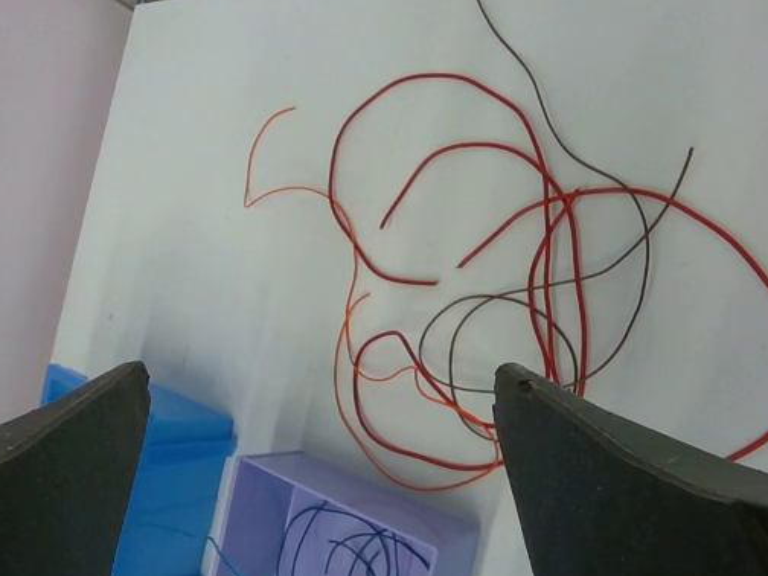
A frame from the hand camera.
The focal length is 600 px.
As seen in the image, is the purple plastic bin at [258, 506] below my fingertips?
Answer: yes
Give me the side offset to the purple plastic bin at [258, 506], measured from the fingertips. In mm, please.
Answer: left 50
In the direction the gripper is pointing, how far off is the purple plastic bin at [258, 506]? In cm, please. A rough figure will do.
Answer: 9
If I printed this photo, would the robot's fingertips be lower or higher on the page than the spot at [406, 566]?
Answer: higher
